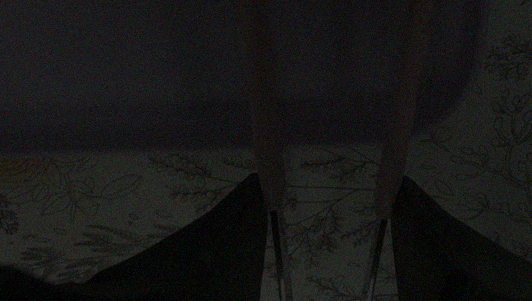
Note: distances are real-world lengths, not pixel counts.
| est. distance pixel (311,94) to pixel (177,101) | 4.9 cm. |
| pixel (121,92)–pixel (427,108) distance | 11.1 cm. |
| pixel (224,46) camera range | 17.0 cm. |
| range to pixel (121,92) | 18.4 cm. |
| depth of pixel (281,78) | 17.4 cm. |
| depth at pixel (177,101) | 18.3 cm. |
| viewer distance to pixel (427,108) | 16.8 cm. |
